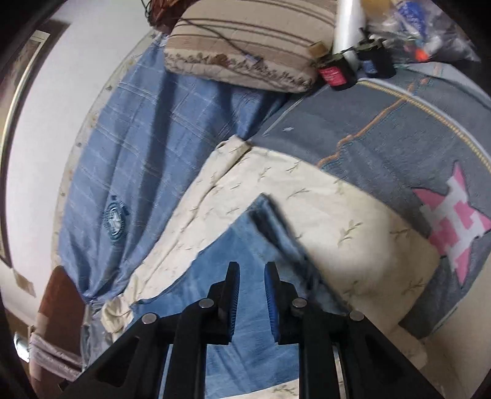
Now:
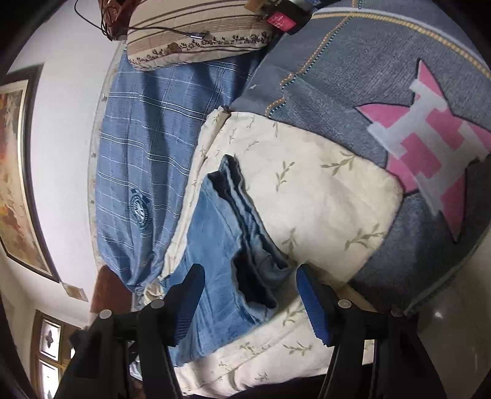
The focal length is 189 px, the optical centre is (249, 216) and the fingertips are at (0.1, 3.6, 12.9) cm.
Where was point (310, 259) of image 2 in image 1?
[370, 306]
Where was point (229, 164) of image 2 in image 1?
[270, 204]
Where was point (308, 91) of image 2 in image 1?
[369, 159]
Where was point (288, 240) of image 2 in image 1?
[349, 291]
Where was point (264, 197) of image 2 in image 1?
[324, 248]
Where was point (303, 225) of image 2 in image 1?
[367, 279]
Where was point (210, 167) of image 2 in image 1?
[223, 199]
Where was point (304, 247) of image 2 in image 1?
[367, 297]
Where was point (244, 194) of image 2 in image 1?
[295, 241]
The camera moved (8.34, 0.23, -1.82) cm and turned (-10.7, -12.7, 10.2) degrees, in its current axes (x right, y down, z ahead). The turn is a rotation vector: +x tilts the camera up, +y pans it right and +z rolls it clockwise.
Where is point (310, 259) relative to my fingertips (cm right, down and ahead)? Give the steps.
Match in image 1: (370, 306)
Lens distortion: too large to triangulate
Depth ≈ 11.0 cm
Right of the camera ≈ 3.8 cm
Down from the camera ≈ 2.6 cm
Offset = (right, down, depth) − fingertips = (3.8, 2.6, 11.0) − (0.1, 3.6, 12.9) = (3.7, -1.0, -1.9) cm
If I closed now, would that point be between the fingertips? maybe
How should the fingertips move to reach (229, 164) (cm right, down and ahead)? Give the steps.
Match in image 1: (270, 204)
Lens distortion: small
With the camera's turn undone = (270, 204) rotated by (10.7, 12.7, -10.2) degrees = (310, 158)
Parallax in x = 310 − 229 = 81 px
Pixels from centre = 310 − 249 = 61 px
Depth = (focal length × move right − pixels from centre × move ahead) ÷ parallax = (189 × 8.34 − 61 × (-1.82)) ÷ 81 = (1576.26 − (-111.02)) ÷ 81 = 1687.28 ÷ 81 = 20.8 cm
Right of the camera ≈ -2.2 cm
Down from the camera ≈ -6.0 cm
Offset = (right, down, depth) − fingertips = (-2.2, -6.0, 20.8) − (0.1, 3.6, 12.9) = (-2.3, -9.6, 7.9) cm
If I closed now, would that point be between the fingertips? no
